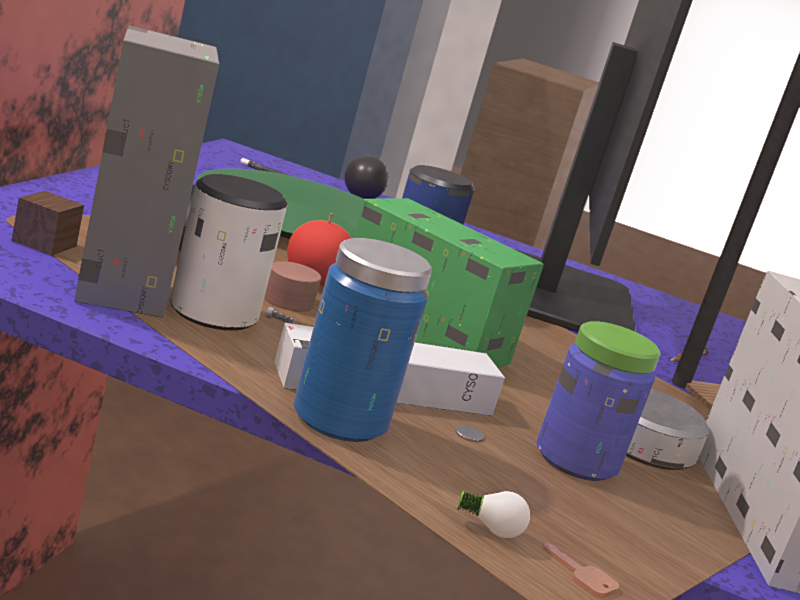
Judging from the image, how far is the point at (201,86) from the box at (462,278)? 27.2 centimetres
Depth estimate for the box at (462,278), please. 93.1 centimetres
What is the Euclidean distance between the cylinder at (292,286) and the point at (768,447)? 41.3 centimetres
Which is closer: the coin at (469,433), the cylinder at (292,286)? The coin
distance camera the point at (62,405) 157.1 centimetres
Is the point at (448,386) nearer the camera than the point at (558,521), or is it the reverse? The point at (558,521)
The point at (201,86) closer than 40 centimetres to the lens? No
